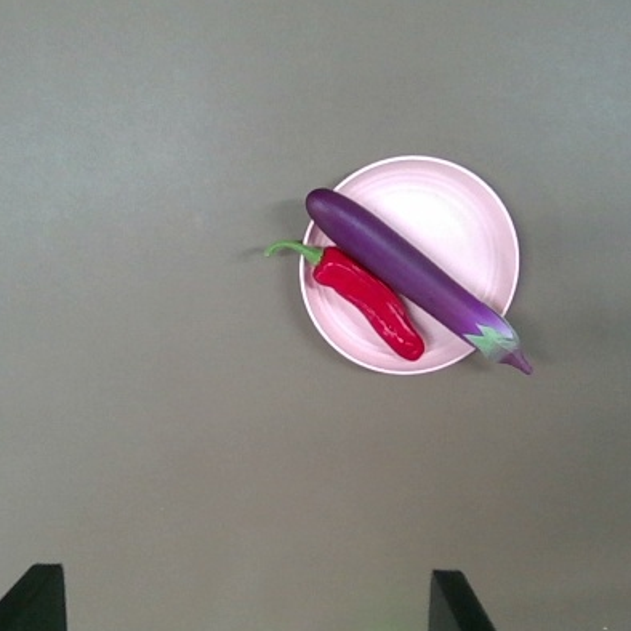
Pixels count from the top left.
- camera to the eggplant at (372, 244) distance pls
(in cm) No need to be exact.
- 54 cm
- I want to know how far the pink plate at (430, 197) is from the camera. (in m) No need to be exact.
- 0.57 m
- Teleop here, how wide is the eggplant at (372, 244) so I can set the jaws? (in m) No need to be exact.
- 0.04 m
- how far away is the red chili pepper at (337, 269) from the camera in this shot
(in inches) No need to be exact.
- 22 in
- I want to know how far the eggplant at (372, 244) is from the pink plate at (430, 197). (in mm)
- 81 mm
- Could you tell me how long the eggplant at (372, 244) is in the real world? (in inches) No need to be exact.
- 10 in
